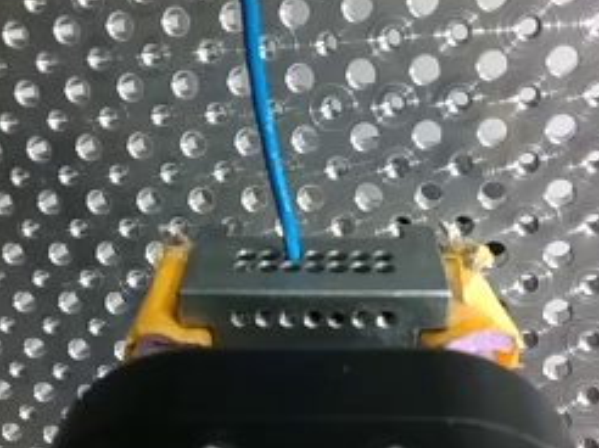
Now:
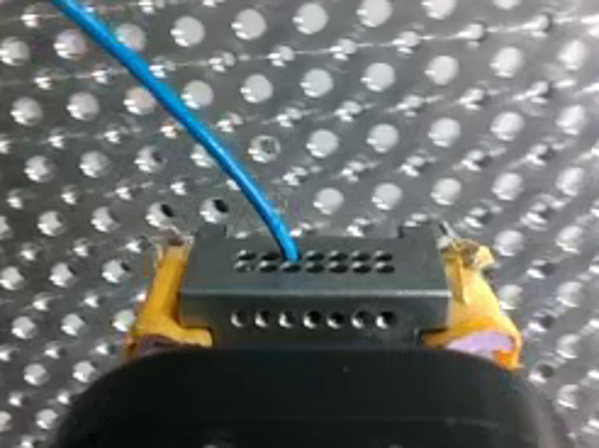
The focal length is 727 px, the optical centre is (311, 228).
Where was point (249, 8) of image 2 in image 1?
out of view
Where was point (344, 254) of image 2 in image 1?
on the gripper
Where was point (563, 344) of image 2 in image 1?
out of view
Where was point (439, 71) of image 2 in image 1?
out of view
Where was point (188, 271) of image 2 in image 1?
on the gripper
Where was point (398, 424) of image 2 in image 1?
on the gripper
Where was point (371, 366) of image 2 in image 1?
on the gripper
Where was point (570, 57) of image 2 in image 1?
out of view
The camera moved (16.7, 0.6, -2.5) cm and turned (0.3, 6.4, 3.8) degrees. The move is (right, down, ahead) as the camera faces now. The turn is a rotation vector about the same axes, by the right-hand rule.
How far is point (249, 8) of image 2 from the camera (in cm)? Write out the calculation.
Same point in image 1: out of view, so can't triangulate
Depth ≈ 23.3 cm
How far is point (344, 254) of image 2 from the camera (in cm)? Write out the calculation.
Same point in image 1: it moves with the camera, so can't triangulate
Depth ≈ 12.7 cm
